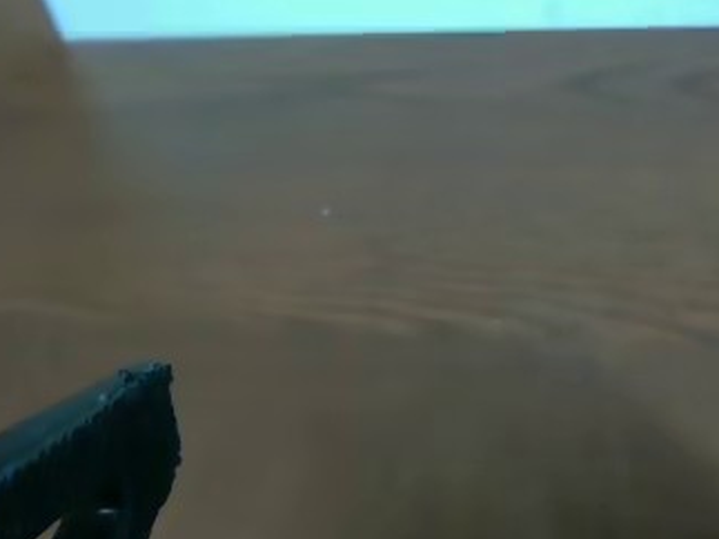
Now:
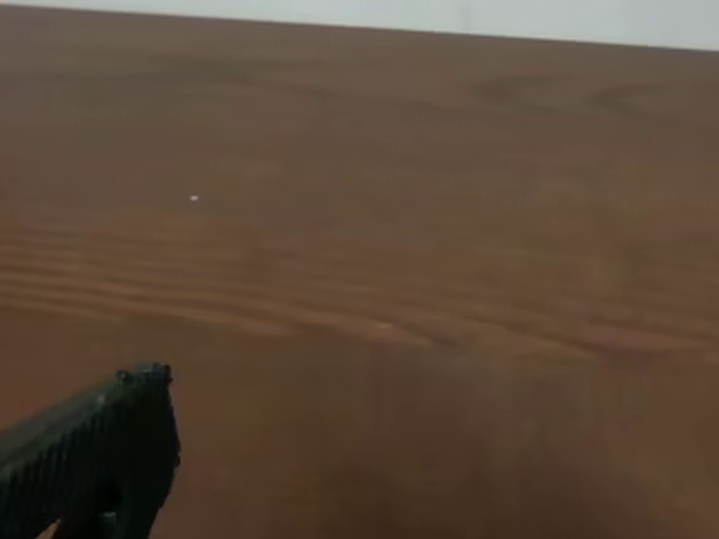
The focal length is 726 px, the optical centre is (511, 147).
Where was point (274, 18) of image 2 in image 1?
[373, 30]
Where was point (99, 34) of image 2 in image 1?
[221, 59]
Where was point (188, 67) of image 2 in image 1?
[302, 86]
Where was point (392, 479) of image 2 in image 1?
[514, 456]
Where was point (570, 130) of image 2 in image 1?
[656, 120]
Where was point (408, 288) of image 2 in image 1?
[515, 284]
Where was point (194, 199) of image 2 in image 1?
[322, 211]
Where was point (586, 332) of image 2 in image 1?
[679, 319]
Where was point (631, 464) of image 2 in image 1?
out of view
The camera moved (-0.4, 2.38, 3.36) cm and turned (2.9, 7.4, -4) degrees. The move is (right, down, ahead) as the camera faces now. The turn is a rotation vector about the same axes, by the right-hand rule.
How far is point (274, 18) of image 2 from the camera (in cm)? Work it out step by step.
Same point in image 1: (373, 30)
Lens distortion: small
Without the rotation = (373, 30) rotated by (-2.9, -7.4, 4) degrees = (282, 51)
Shift in y = 51 - 18 = 33 px
Pixels from centre = 51 - 147 = -96 px
Depth = (focal length * move down - pixels from centre * move ahead) / shift = (726 * 2.38 - (-96) * 3.36) / 33 = (1727.88 - (-322.56)) / 33 = 2050.44 / 33 = 62.1 cm
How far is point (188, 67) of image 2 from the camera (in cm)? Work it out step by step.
Same point in image 1: (302, 86)
Lens distortion: small
Without the rotation = (302, 86) rotated by (-2.9, -7.4, 4) degrees = (201, 102)
Shift in y = 102 - 67 = 35 px
Pixels from centre = 102 - 147 = -45 px
Depth = (focal length * move down - pixels from centre * move ahead) / shift = (726 * 2.38 - (-45) * 3.36) / 35 = (1727.88 - (-151.2)) / 35 = 1879.08 / 35 = 53.7 cm
